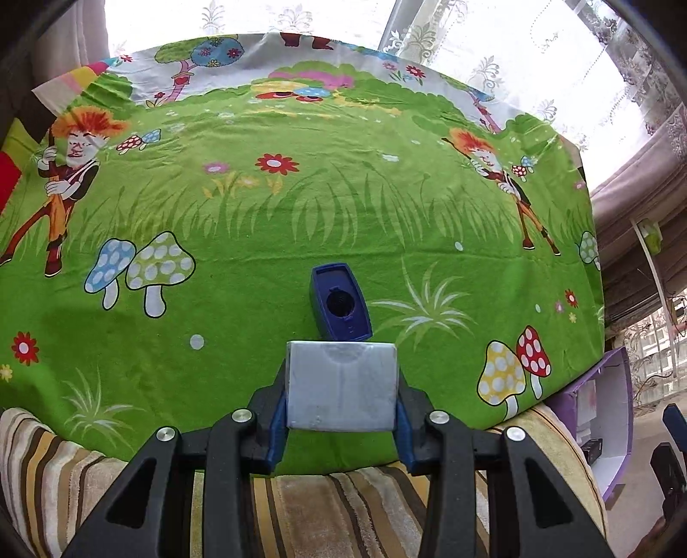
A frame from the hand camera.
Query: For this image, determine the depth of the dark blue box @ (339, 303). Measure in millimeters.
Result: It's roughly 156 millimeters from the lens.
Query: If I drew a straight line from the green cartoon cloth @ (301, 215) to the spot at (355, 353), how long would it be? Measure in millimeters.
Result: Close to 143 millimeters.
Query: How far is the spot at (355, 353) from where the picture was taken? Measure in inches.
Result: Maybe 3.7 inches.
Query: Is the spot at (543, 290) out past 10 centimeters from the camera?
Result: Yes
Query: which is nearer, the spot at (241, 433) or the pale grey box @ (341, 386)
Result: I'd say the spot at (241, 433).
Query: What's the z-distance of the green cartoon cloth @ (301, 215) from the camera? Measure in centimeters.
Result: The depth is 20.4 centimeters.
